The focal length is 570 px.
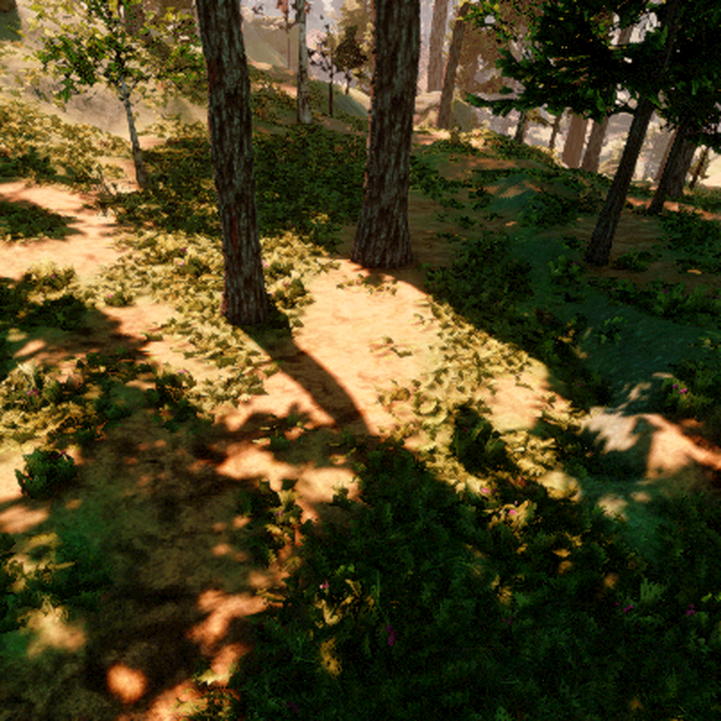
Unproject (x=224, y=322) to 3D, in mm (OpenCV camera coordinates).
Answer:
(-2352, -632, 10594)

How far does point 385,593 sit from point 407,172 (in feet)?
31.1

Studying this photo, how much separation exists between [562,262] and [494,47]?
55.8 m

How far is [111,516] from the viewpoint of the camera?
21.3ft

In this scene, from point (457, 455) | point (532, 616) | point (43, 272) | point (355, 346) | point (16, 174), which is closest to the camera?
point (532, 616)

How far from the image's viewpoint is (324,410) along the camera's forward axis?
826 centimetres

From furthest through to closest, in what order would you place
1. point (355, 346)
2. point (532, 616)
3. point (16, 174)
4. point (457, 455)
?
point (16, 174) > point (355, 346) > point (457, 455) > point (532, 616)

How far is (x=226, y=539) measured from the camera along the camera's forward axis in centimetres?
618

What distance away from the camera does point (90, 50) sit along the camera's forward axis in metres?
16.4

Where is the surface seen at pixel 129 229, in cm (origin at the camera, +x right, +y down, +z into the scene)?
(-526, -297, 1428)

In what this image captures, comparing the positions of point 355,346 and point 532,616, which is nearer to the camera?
point 532,616

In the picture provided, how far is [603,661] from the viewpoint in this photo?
4846mm

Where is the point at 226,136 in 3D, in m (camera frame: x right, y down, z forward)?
(-1.93, -3.29, 9.09)

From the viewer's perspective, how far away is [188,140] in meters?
22.6

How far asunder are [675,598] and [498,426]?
3379 millimetres

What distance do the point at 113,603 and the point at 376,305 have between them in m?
7.32

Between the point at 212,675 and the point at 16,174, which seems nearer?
the point at 212,675

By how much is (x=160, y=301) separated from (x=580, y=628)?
30.1ft

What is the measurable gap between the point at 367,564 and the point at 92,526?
2995 mm

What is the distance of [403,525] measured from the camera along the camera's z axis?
20.5 feet

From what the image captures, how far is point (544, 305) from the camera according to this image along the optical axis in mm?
11679

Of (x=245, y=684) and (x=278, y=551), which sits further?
(x=278, y=551)

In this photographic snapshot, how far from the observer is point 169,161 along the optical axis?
2009 cm
